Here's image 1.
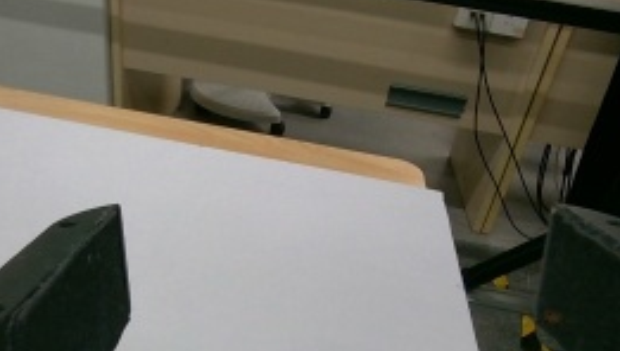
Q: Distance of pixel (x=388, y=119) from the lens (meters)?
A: 2.27
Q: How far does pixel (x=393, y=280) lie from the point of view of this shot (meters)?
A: 0.30
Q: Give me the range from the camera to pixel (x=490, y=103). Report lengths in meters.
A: 1.37
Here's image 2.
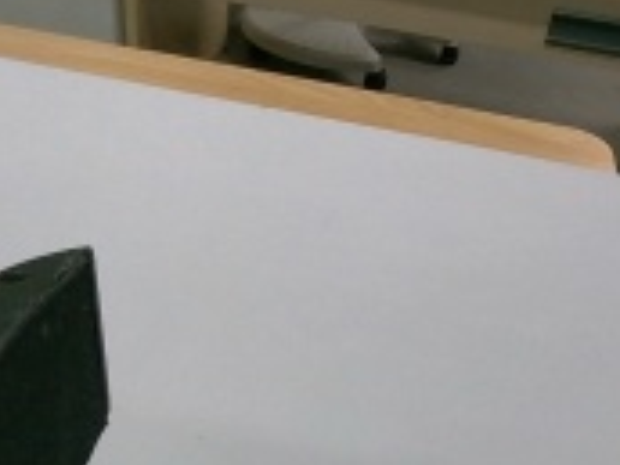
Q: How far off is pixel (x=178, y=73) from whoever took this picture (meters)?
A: 0.49
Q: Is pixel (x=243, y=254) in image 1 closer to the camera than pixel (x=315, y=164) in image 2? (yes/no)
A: yes
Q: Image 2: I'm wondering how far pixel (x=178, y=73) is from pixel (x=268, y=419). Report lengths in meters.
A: 0.31
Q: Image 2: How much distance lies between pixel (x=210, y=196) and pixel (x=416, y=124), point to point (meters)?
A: 0.17
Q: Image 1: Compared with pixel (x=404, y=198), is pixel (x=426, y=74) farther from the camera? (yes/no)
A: yes
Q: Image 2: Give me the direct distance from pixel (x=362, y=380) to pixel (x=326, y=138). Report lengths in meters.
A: 0.17
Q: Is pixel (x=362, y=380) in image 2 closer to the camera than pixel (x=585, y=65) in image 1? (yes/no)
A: yes
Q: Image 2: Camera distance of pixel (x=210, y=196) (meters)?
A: 0.34
